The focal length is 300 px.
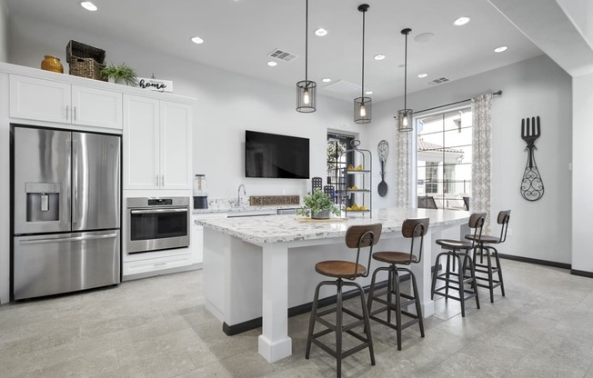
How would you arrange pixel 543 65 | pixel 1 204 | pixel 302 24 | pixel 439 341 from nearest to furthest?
pixel 439 341 < pixel 1 204 < pixel 302 24 < pixel 543 65

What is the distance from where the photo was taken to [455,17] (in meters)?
3.63

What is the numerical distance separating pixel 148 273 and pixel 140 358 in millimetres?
2073

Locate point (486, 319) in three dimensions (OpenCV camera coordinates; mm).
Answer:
(1726, 1188, 2713)

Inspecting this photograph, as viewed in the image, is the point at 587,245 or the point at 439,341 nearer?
the point at 439,341

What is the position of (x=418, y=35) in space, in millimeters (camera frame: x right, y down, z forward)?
(1667, -2089, 4062)

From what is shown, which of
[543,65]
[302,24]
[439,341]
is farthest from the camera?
[543,65]

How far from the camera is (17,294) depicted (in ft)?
9.97

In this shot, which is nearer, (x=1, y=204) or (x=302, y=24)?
(x=1, y=204)

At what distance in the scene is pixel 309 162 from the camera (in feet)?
21.0

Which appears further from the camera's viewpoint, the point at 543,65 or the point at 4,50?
the point at 543,65

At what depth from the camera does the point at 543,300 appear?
3.17 m

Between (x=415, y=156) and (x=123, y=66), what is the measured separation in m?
5.66

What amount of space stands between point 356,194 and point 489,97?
328 centimetres

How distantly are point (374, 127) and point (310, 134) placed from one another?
1.85 metres

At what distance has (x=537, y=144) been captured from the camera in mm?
4727

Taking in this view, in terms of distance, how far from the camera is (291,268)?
2.67 metres

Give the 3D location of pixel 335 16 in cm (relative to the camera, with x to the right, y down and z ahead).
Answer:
(47, -209, 361)

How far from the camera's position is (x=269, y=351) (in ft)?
6.59

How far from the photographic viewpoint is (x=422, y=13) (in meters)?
3.54

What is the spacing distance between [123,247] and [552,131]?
636cm

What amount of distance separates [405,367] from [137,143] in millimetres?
3774

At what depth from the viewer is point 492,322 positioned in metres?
2.65
